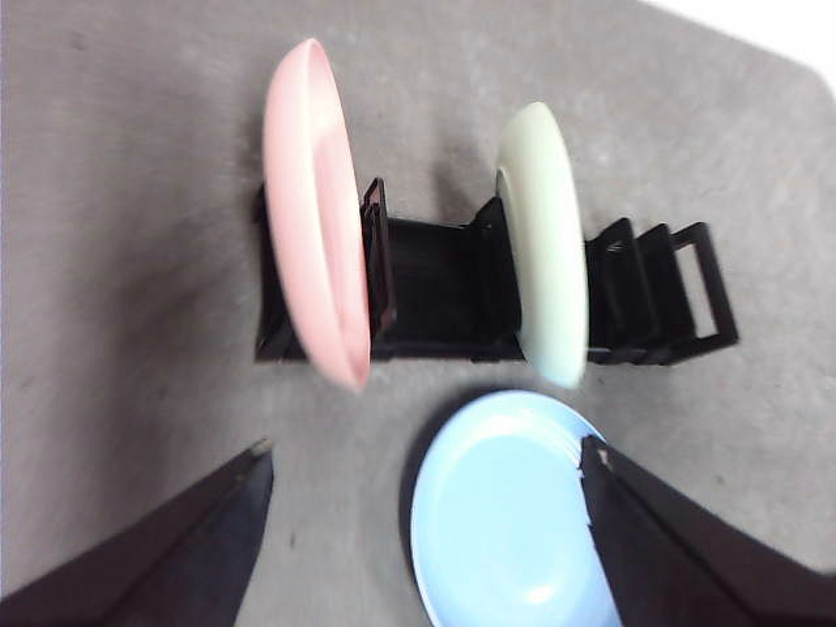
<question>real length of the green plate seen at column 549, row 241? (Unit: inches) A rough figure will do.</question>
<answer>That's around 7 in.</answer>
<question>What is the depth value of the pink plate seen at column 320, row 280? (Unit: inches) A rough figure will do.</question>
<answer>Estimated at 11 in.</answer>
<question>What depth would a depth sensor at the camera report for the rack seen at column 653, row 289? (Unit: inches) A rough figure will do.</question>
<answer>Roughly 21 in.</answer>
